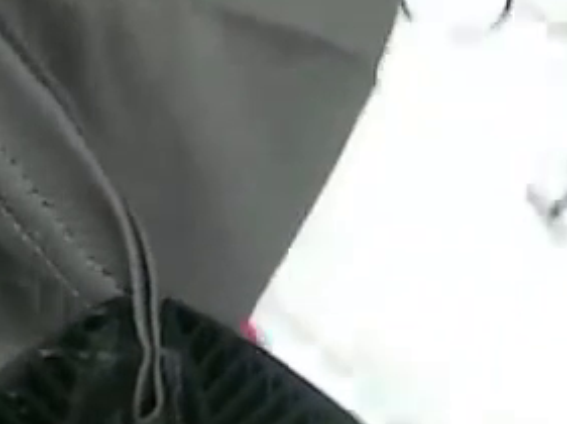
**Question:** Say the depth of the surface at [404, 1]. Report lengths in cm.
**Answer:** 21.4 centimeters

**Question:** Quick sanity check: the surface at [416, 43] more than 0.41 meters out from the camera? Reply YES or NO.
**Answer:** NO

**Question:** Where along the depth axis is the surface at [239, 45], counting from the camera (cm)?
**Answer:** 20.6 centimeters

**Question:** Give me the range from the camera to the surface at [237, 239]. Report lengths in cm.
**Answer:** 20.9 centimeters

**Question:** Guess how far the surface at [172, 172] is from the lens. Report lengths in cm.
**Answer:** 20.5 centimeters

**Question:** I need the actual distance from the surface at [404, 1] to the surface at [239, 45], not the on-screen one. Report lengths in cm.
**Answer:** 4.0 centimeters

